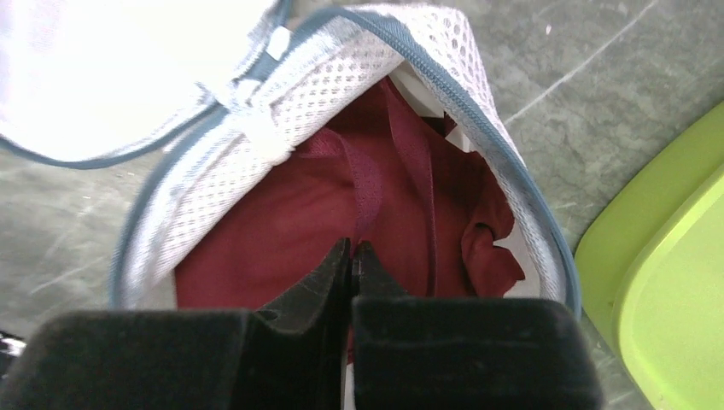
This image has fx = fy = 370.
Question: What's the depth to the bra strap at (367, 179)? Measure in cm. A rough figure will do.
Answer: Estimated at 16 cm.

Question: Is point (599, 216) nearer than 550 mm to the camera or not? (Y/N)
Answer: Y

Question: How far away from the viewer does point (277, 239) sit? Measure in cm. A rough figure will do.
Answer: Around 17 cm.

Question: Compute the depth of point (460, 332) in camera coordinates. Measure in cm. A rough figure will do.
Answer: It's about 3 cm away.

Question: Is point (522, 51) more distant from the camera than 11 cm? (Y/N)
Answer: Y

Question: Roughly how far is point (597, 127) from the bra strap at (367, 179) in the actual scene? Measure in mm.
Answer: They're about 198 mm apart.

